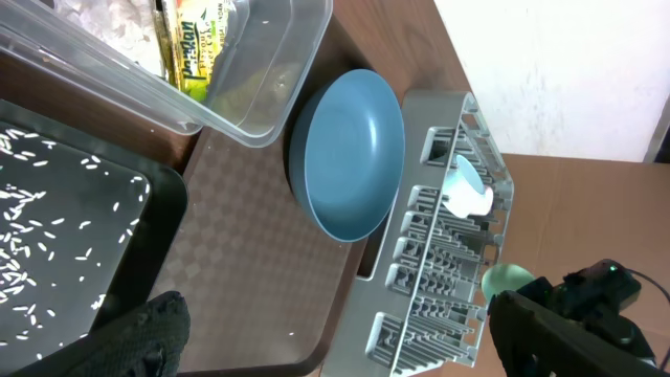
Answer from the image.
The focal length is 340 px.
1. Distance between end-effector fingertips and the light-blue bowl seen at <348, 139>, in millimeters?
366
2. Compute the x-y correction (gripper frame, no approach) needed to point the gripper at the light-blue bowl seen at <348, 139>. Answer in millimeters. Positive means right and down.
14, 66
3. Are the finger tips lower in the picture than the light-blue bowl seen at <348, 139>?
yes
